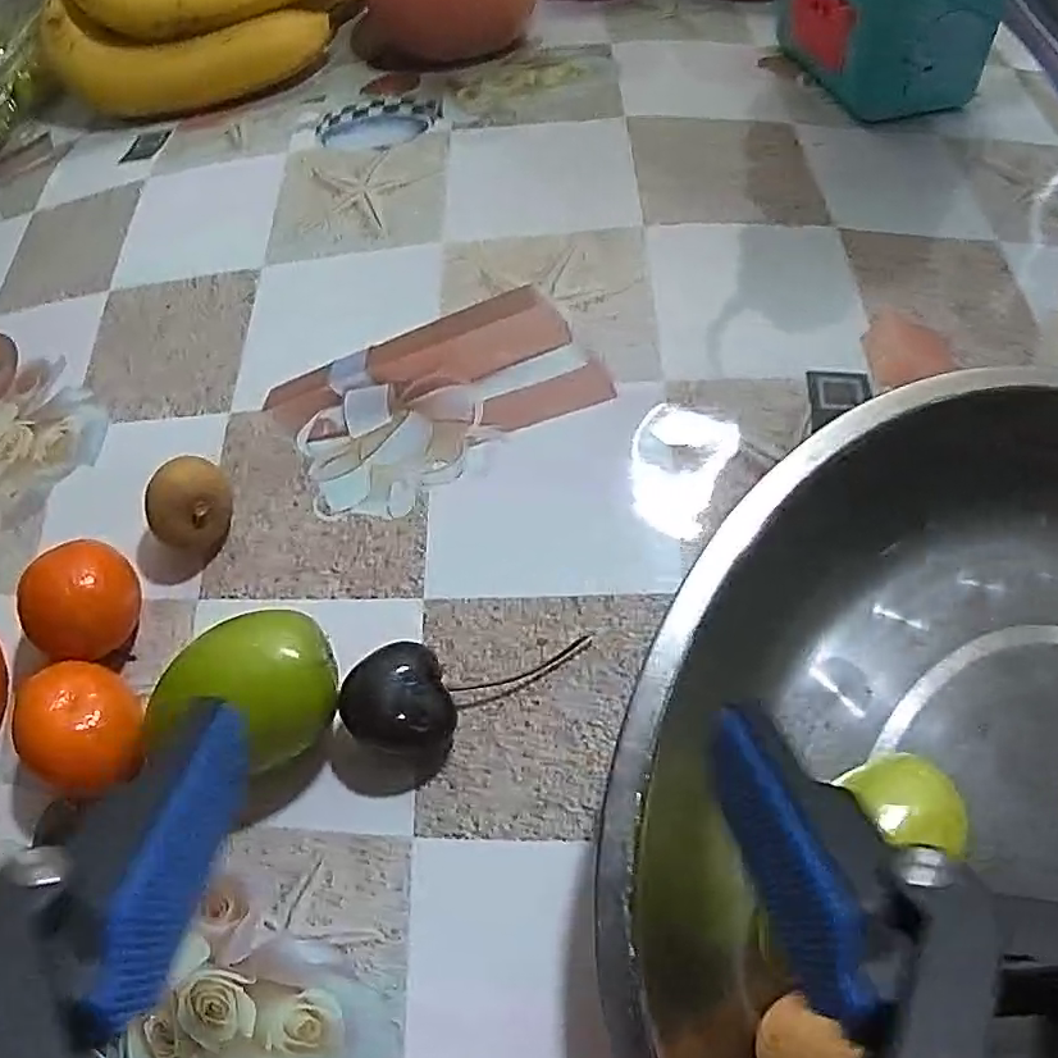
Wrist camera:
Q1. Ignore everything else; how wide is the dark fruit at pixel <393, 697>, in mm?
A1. 25 millimeters

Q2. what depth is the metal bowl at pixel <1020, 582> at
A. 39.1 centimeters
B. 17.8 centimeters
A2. B.

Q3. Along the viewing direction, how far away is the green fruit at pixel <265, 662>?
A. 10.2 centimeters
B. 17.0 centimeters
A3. B.

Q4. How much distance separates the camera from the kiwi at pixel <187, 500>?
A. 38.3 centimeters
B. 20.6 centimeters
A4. B.

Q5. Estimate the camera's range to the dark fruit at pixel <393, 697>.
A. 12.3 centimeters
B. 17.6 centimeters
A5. B.

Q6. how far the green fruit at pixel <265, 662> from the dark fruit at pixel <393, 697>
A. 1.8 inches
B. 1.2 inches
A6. B.

